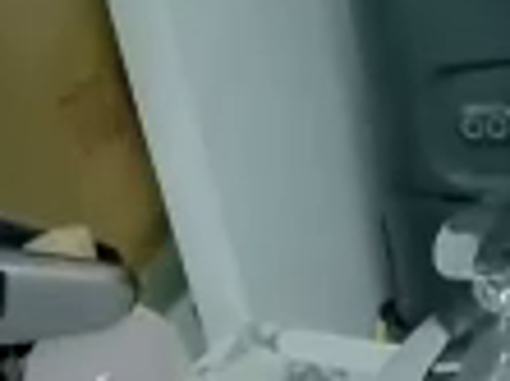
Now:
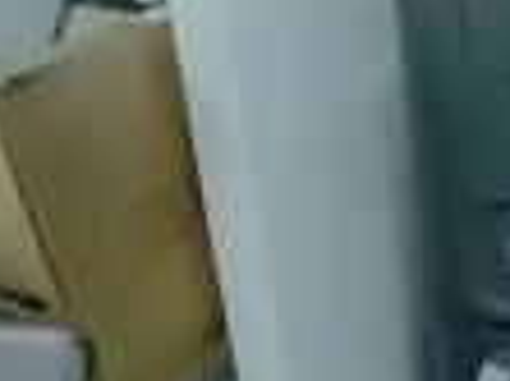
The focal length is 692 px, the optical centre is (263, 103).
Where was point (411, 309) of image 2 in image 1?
[364, 191]
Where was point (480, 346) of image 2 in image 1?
[436, 216]
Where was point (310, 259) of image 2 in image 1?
[253, 146]
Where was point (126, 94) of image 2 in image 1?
out of view
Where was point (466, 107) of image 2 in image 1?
out of view
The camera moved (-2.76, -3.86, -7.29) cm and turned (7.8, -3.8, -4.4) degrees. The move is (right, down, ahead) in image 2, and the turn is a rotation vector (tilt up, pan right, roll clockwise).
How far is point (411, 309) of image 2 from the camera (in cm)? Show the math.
Match in image 1: (364, 191)
Lens distortion: too large to triangulate
Depth by eye ≈ 108.3 cm
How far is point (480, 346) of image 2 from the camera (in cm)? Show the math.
Match in image 1: (436, 216)
Lens distortion: too large to triangulate
Depth by eye ≈ 76.0 cm
